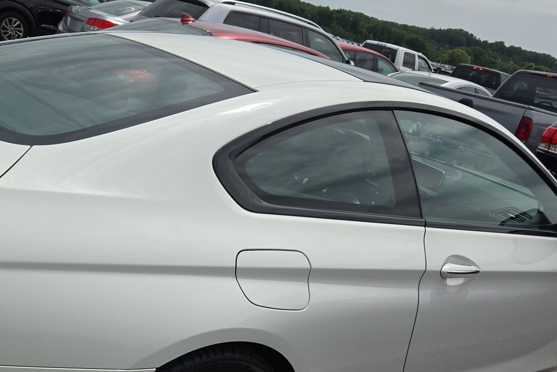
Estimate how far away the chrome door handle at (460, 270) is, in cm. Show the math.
Edges: (440, 271), (480, 271)
Physical span ≈ 13.2 cm
Span in the image = 480 − 440 = 40 px
Focal length ≈ 610 px
Distance = focal length × physical span / span in the image = 610 × 13.2 / 40 = 201.3 cm
